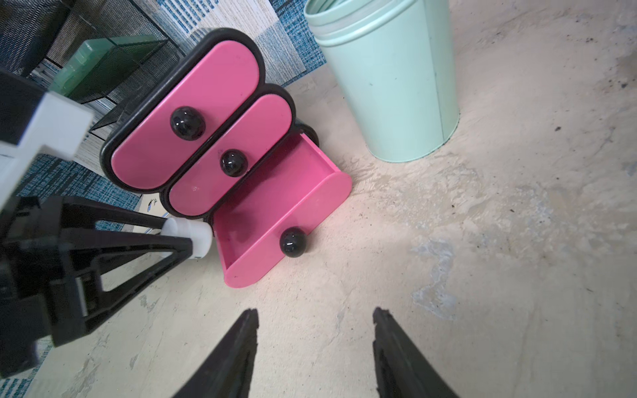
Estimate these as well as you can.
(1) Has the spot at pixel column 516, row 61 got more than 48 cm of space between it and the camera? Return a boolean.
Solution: false
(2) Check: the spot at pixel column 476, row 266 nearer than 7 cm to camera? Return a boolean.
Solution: false
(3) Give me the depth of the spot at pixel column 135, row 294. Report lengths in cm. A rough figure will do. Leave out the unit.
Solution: 16
